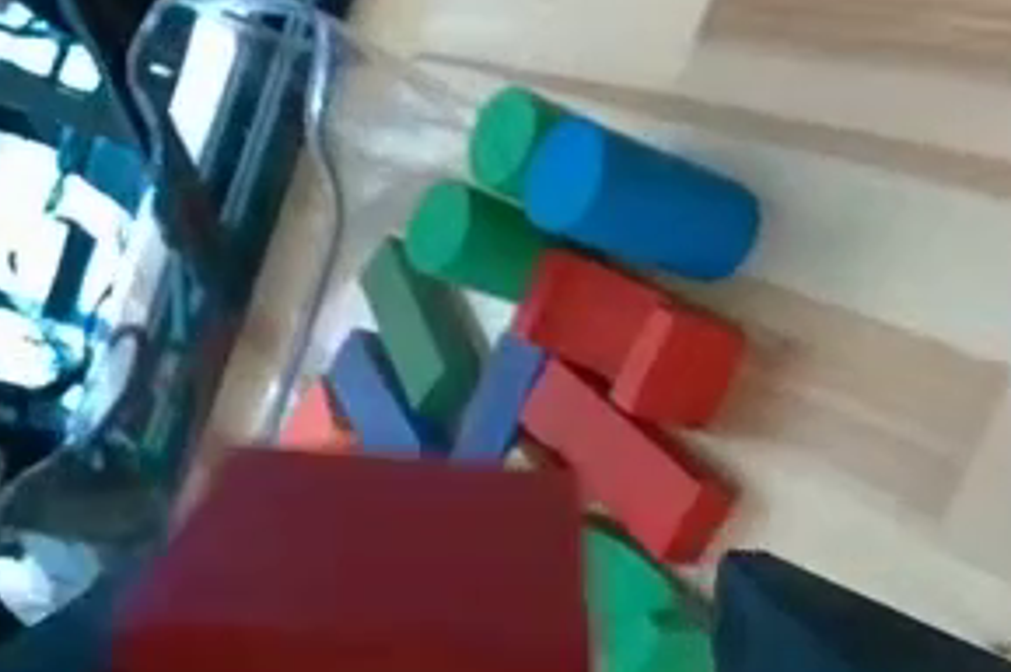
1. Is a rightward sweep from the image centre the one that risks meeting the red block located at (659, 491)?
yes
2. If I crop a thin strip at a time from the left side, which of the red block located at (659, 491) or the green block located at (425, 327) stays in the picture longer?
the red block
